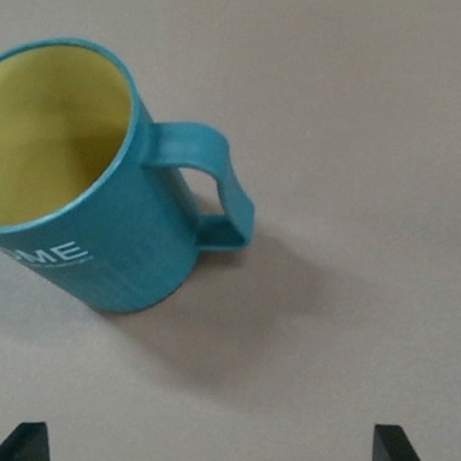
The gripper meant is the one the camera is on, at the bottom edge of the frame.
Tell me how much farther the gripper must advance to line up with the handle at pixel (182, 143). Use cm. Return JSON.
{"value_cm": 3.4}
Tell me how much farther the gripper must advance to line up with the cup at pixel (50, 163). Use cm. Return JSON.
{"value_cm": 10.3}
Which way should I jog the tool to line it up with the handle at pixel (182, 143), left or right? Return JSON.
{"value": "left"}
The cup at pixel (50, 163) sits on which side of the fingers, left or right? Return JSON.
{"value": "left"}
